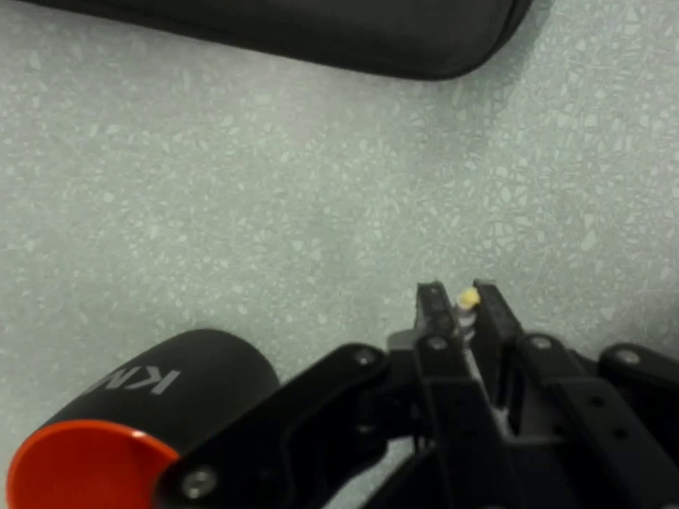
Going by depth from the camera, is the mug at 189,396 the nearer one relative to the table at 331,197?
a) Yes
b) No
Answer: a
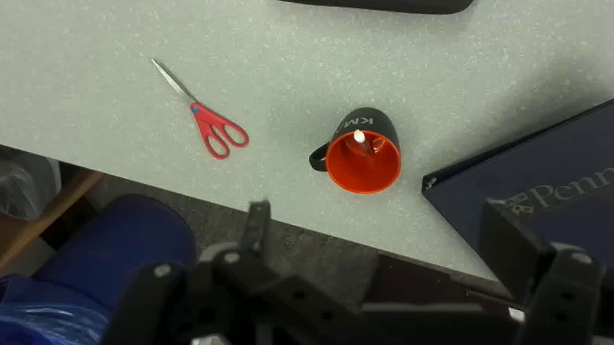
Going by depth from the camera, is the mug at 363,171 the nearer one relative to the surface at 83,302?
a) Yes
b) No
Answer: a
